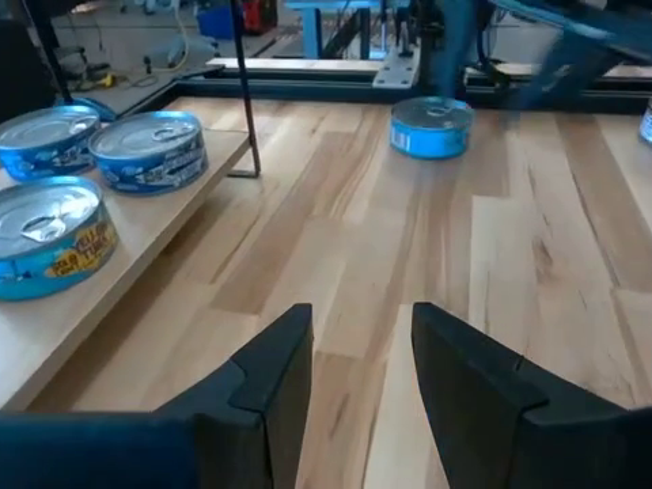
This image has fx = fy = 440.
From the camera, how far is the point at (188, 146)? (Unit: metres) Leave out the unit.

0.335

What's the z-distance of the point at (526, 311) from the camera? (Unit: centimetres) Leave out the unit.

28.0

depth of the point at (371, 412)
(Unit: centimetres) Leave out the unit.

23.2

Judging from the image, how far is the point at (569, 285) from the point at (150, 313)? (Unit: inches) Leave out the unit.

11.2

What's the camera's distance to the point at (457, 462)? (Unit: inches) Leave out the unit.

3.1

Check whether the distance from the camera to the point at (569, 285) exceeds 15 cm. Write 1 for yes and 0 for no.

1

